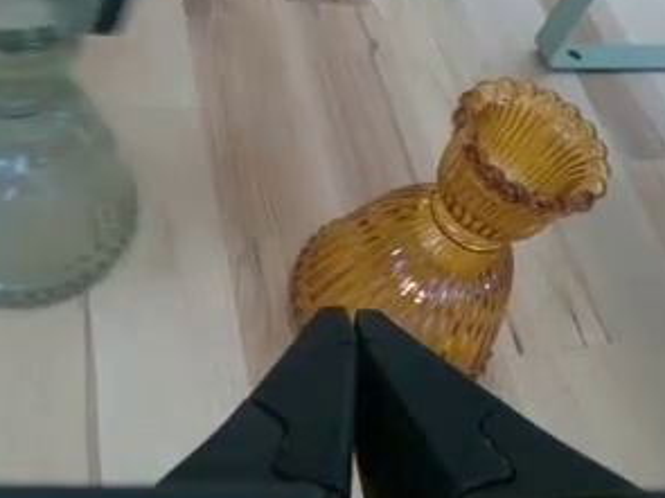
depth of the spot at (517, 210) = 16.3 centimetres
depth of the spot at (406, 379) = 8.1 centimetres
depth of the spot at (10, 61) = 16.4 centimetres
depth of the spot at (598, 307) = 26.6 centimetres
